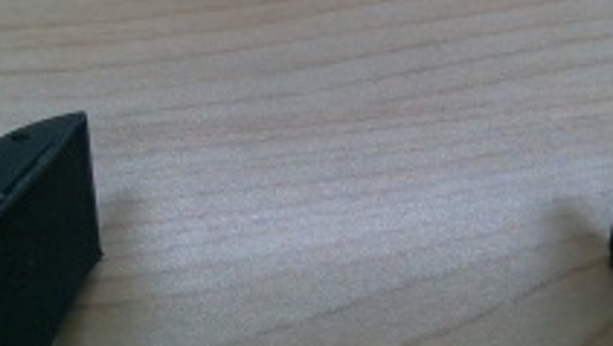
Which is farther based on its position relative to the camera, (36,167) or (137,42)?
(137,42)

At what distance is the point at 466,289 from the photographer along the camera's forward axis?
10.3 cm

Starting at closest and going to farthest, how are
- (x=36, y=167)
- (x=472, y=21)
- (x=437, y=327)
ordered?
(x=36, y=167), (x=437, y=327), (x=472, y=21)

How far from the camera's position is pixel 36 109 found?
0.114 metres

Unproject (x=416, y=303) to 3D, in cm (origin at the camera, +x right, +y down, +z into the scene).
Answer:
(1.7, 2.0, 10.2)

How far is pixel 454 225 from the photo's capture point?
0.350 feet

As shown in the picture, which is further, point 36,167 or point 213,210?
point 213,210

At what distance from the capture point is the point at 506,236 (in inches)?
4.16

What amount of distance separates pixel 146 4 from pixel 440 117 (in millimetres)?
62

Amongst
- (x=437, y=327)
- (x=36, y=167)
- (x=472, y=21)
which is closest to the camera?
(x=36, y=167)

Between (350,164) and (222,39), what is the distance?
0.035m

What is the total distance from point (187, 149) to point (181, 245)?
17 mm

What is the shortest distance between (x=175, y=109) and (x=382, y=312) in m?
0.051

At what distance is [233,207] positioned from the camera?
0.108m

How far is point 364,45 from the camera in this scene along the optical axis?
0.120 m

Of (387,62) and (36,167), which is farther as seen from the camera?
(387,62)

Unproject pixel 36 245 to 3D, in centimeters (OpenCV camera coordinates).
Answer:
(-3.1, 0.8, 7.4)

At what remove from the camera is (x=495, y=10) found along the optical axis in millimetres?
123

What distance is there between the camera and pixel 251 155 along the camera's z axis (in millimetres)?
111

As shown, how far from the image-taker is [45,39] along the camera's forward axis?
0.120 metres

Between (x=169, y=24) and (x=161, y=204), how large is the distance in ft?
0.122

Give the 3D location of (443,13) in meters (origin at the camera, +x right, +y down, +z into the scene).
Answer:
(0.027, -0.032, 0.123)
